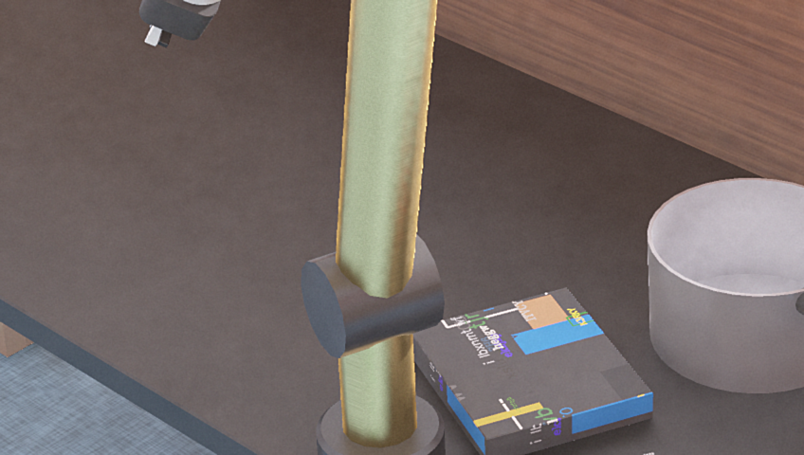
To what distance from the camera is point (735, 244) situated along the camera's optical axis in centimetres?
222.4

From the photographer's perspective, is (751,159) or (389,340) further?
(751,159)

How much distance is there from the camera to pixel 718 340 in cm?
208.7

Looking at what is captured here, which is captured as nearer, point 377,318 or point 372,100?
point 372,100

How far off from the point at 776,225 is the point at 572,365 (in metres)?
0.231

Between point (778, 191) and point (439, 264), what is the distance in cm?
29.6

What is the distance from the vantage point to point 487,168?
7.885 feet

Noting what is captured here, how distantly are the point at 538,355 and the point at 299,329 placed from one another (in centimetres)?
21.3

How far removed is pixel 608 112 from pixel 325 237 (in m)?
0.322

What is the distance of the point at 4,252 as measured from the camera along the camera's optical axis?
232.1cm

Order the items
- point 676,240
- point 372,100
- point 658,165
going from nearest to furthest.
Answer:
point 372,100 → point 676,240 → point 658,165

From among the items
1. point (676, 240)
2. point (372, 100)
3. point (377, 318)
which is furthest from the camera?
point (676, 240)

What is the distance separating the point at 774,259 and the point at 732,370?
0.163m

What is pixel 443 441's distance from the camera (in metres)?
2.031

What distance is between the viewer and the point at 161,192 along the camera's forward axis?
239.2cm

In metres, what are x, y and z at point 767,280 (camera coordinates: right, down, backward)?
(0.305, 0.044, -2.230)

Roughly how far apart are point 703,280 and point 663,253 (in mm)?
68

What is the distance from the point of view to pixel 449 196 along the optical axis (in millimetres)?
2366

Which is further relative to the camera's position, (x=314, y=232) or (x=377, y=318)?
(x=314, y=232)

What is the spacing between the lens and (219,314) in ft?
7.314

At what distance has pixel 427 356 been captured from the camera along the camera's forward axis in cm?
212.5

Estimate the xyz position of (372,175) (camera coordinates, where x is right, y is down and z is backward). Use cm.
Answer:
(-2.1, -3.6, -184.9)

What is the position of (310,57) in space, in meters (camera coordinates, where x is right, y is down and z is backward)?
(-0.088, -0.164, -2.586)
